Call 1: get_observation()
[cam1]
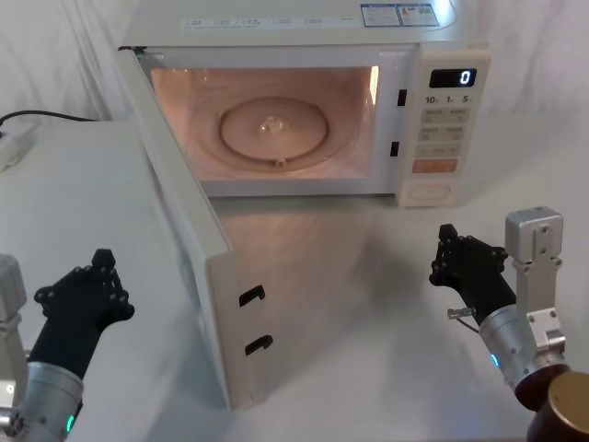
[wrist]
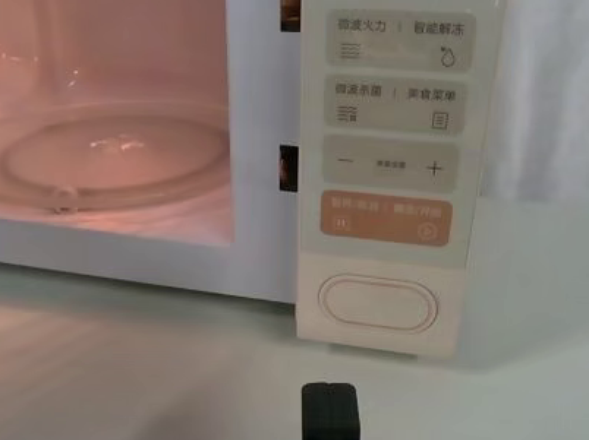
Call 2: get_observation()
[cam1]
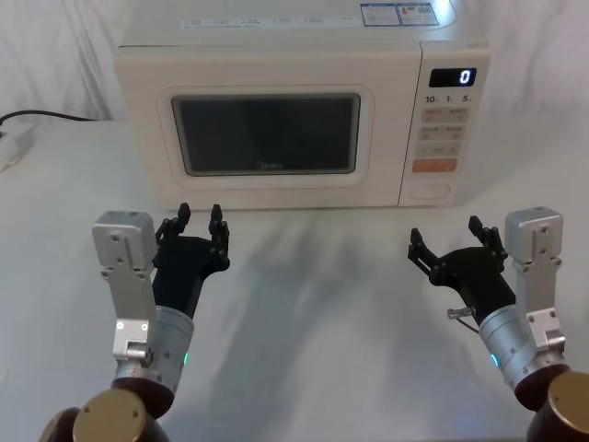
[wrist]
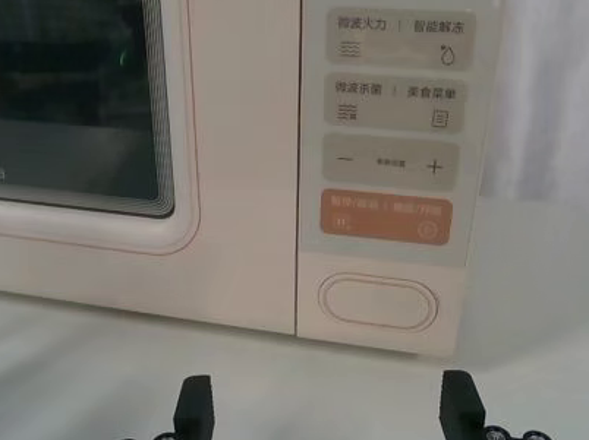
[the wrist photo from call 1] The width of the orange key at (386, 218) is 2.2 centimeters.
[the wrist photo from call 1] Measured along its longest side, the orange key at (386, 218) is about 5.7 centimeters.
